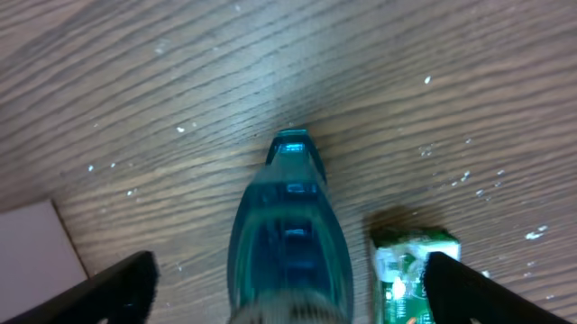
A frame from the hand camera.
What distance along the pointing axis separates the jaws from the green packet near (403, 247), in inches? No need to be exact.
3
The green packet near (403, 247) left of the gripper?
no
